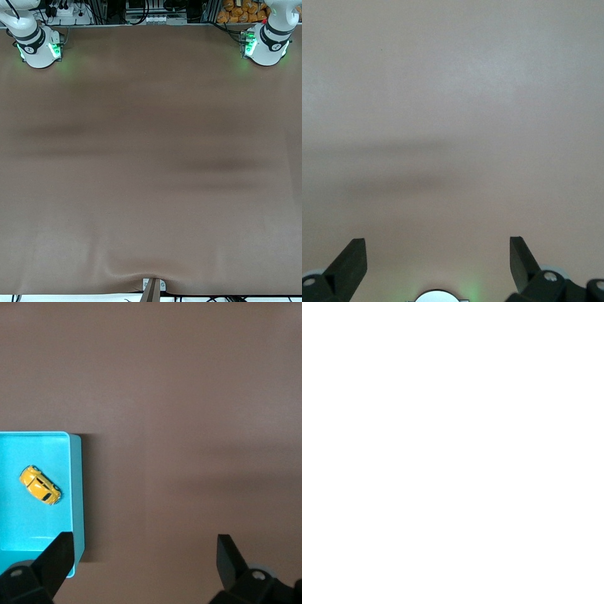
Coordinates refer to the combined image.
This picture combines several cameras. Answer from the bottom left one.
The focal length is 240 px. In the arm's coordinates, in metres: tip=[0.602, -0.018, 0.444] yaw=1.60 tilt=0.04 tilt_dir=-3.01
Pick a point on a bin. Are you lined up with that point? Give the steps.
Bin: pixel (77, 490)
Where the gripper would land: (158, 471)
Error right in the image: about -0.189 m
Error up in the image: about -0.036 m
Image right, in the arm's axes = (cos(yaw), sin(yaw)) = (cos(1.60), sin(1.60)) = (-0.029, 1.000)
Image up, in the arm's axes = (-sin(yaw), cos(yaw)) = (-1.000, -0.029)
Move = error right * image right + error up * image up = -0.189 * (-0.029, 1.000) + (-0.036) * (-1.000, -0.029) = (0.041, -0.188) m
New position = tip + move = (0.602, -0.018) + (0.041, -0.188) = (0.643, -0.206) m
Distance to move = sqrt(0.041^2 + (-0.188)^2) = 0.192 m
Lined up (within 0.02 m)? 0.192 >= 0.02, so no
